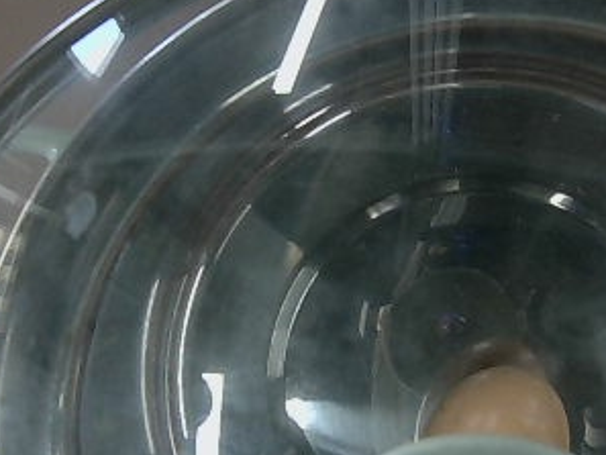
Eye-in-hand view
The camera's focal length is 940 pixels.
1. Checking: how far is pixel (584, 351) from my camera right now? Roughly is fine.
around 270 mm
2. Would you say pixel (498, 388) is behind pixel (49, 243), depth-wise, from the camera's view? True or false?
true
3. I'd like the distance from the camera to pixel (568, 396). Roughly is fine.
around 273 mm
4. How much extra distance from the camera does pixel (394, 229) have compared with pixel (58, 94)? Roughly is fine.
around 73 mm
5. What's the distance from my viewpoint to pixel (521, 245)? Roughly is fine.
around 270 mm
6. Find the real distance, not the image one, between pixel (58, 94) and pixel (394, 229). Roughly is fine.
around 109 mm
